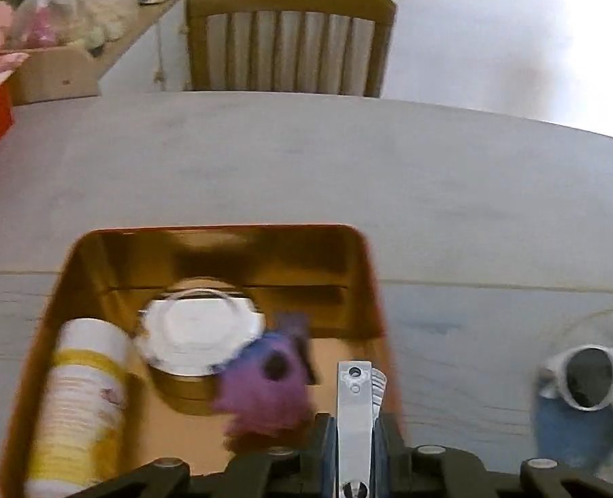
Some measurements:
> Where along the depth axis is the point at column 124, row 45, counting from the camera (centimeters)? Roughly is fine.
68
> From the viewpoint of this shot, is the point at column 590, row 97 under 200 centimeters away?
Yes.
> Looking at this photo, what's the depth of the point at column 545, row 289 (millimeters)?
363
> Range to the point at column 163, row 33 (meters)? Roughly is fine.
0.87
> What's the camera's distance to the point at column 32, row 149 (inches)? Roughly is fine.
20
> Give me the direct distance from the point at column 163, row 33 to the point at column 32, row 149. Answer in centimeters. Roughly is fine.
46
